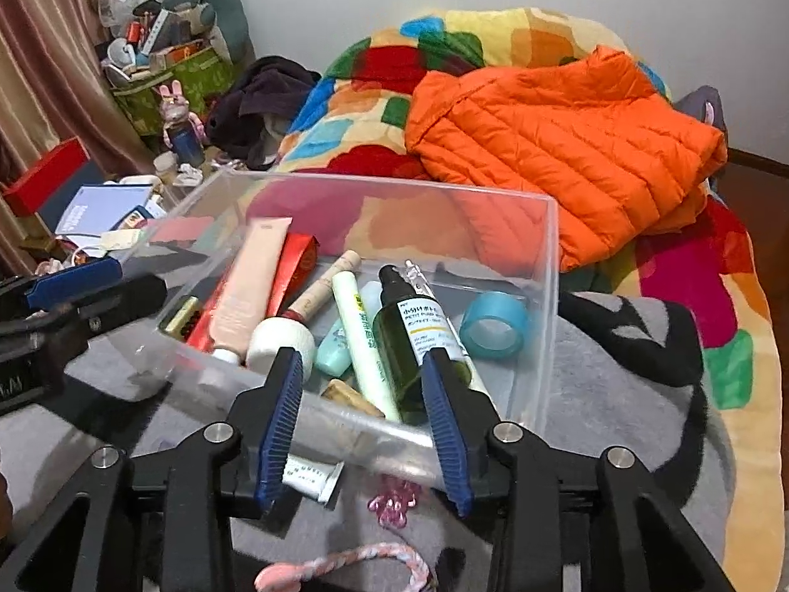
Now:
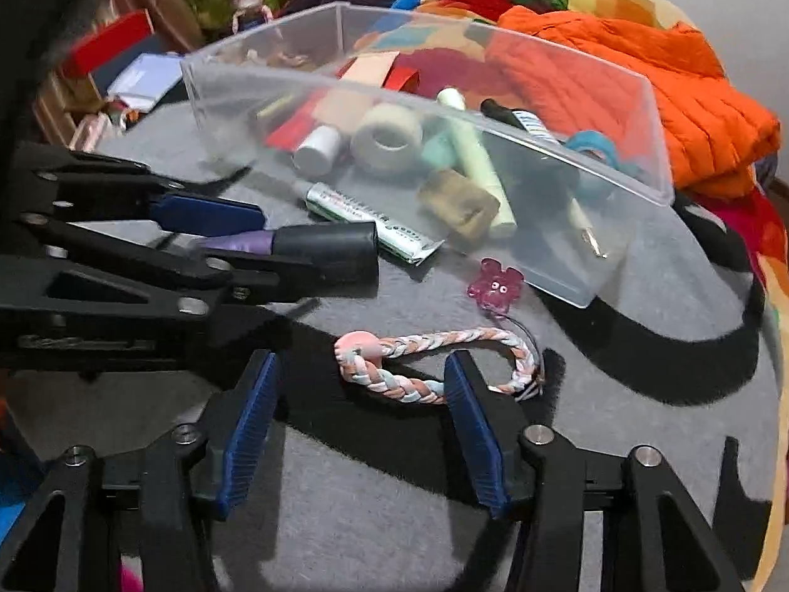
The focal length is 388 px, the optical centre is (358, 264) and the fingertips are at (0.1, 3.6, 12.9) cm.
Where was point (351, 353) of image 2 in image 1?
[267, 591]
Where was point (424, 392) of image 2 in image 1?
out of view
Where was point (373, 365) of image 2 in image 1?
out of view
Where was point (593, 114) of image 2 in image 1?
[506, 241]
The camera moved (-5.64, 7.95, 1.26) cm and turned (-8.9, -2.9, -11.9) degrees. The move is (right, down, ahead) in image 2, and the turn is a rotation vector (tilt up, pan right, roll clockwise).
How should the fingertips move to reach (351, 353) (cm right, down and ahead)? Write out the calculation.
In image 1: (267, 591)
Lens distortion: too large to triangulate
Depth ~ 12.6 cm
Right of the camera = (x - centre x) * depth / focal length = (351 - 358) * 12.6 / 388 = -0.2 cm
Down from the camera = (y - centre y) * depth / focal length = (353 - 264) * 12.6 / 388 = 2.9 cm
Offset = (right, down, depth) - fingertips = (-0.2, 2.9, 12.6) - (0.1, 3.6, 12.9) = (-0.3, -0.7, -0.3) cm
Between the fingers? yes
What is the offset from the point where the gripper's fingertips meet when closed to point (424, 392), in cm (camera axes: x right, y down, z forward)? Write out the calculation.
In image 1: out of view, so can't triangulate
Depth ~ 12.1 cm
Right of the camera ~ 2.2 cm
Down from the camera ~ 4.2 cm
Offset = (right, down, depth) - fingertips = (2.2, 4.2, 12.1) - (0.1, 3.6, 12.9) = (2.1, 0.6, -0.8) cm
Between the fingers? maybe
